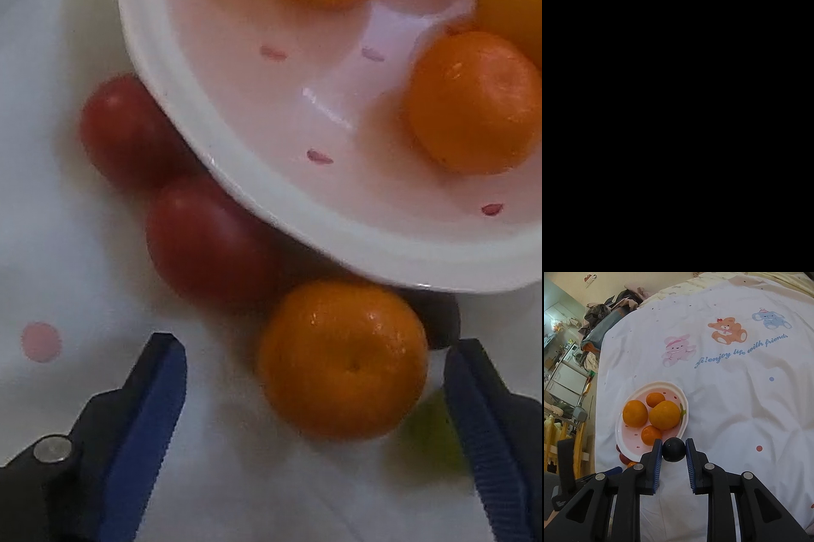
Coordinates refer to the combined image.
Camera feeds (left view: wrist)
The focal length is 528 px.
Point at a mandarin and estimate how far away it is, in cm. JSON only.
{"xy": [342, 359], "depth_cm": 11.8}
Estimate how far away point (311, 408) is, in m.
0.118
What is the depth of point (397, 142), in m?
0.161
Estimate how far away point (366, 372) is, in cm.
11.8
